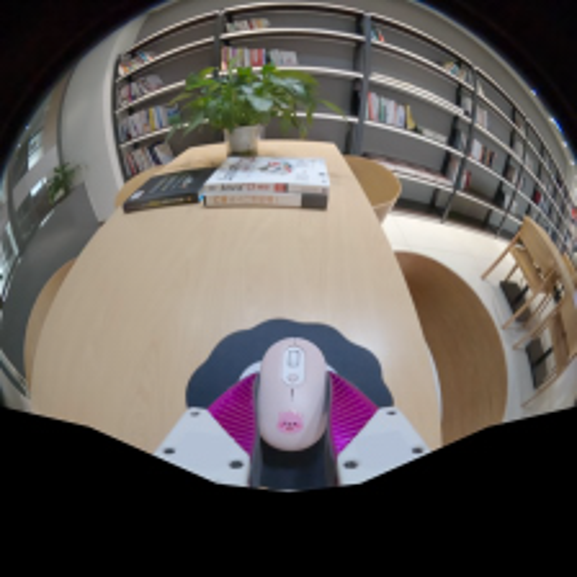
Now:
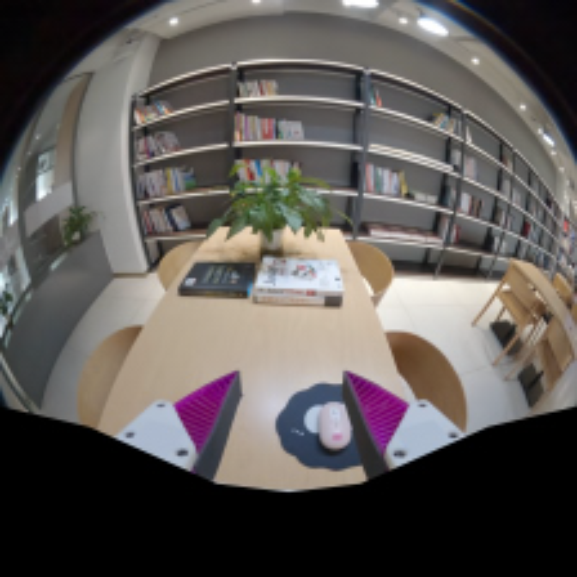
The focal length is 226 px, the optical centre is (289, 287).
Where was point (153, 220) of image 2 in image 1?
[137, 161]
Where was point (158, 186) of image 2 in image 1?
[140, 126]
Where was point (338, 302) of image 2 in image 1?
[322, 204]
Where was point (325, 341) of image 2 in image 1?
[296, 251]
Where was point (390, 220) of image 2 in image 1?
[395, 154]
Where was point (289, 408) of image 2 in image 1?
[214, 360]
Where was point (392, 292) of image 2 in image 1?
[396, 226]
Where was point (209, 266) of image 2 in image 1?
[164, 177]
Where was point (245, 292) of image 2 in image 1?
[195, 194]
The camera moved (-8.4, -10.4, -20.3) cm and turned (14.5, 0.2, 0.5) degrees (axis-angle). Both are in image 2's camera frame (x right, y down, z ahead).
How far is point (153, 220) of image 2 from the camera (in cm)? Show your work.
Match in image 1: (137, 161)
Lens distortion: too large to triangulate
Estimated depth: about 206.8 cm
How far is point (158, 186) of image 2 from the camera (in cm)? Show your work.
Match in image 1: (140, 126)
Lens distortion: too large to triangulate
Estimated depth: about 184.2 cm
